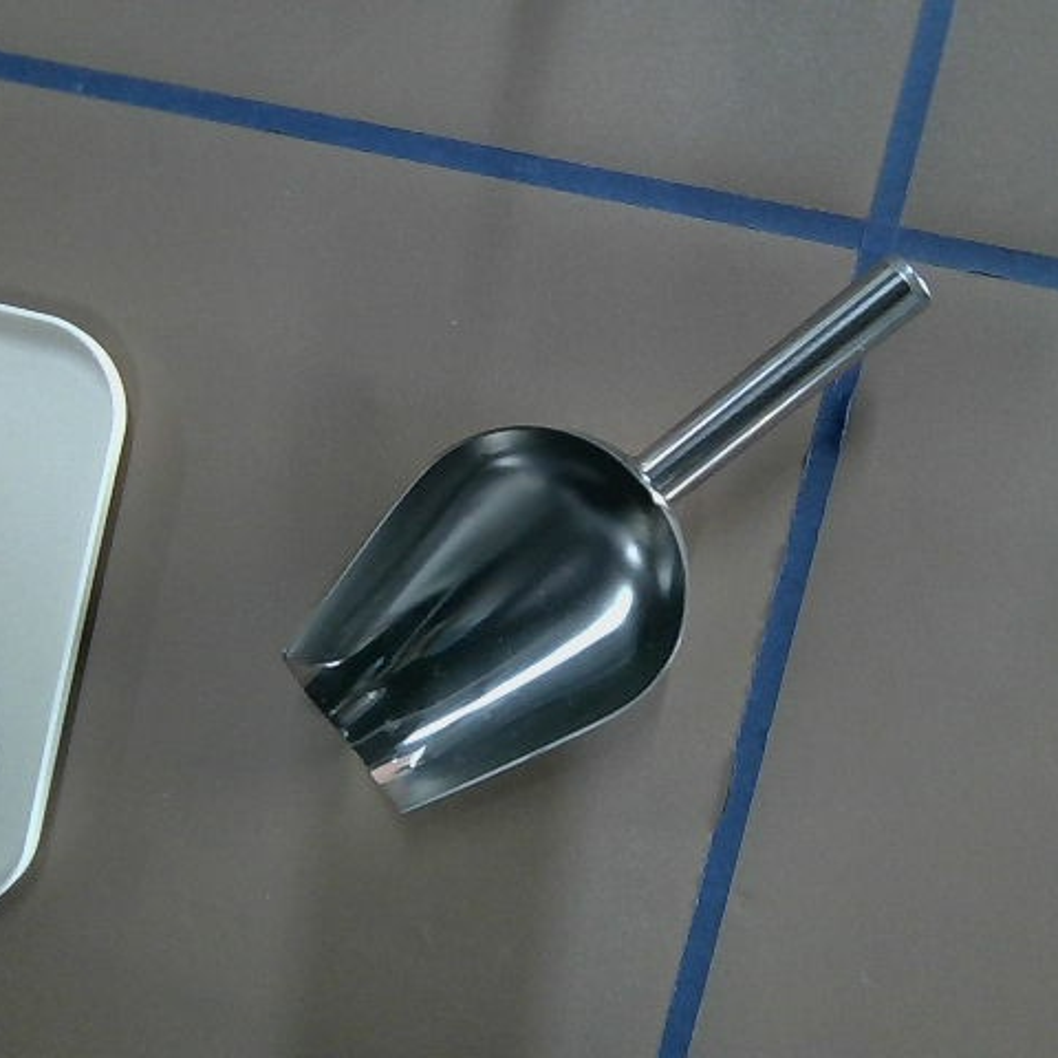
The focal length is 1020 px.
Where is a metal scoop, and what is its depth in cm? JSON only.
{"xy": [510, 618], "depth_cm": 32.8}
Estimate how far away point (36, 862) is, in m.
0.385
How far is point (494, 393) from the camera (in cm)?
35.6
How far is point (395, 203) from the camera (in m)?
0.358
